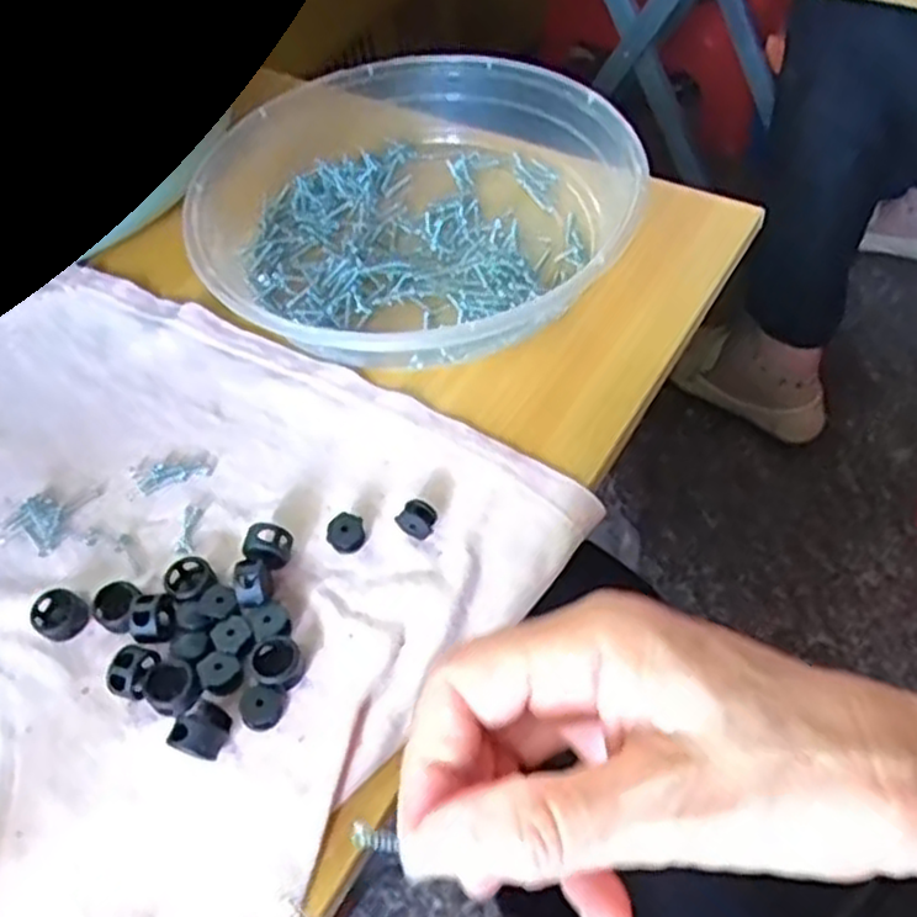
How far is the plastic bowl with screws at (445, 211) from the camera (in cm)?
41.5
